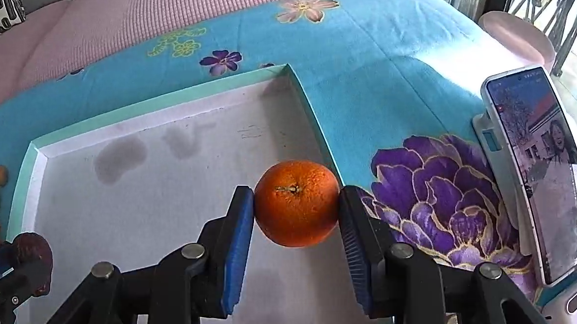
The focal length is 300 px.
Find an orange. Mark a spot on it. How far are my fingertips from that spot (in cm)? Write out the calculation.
Where the fingertips would meet: at (295, 200), depth ≈ 12.9 cm
Orange: at (295, 197), depth ≈ 11.8 cm
Forward = object depth − fingertip depth = 11.8 − 12.9 = -1.1 cm
Right of the fingertips ≈ 0.0 cm
Down from the fingertips ≈ -0.5 cm
Total distance = √(forward² + right² + down²) = √((-1.1)² + 0.0² + (-0.5)²) = 1.2 cm
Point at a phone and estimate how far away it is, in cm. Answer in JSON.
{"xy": [522, 102], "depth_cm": 17.6}
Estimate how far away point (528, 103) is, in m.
0.17
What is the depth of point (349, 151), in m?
0.23
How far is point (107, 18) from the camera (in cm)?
44.5
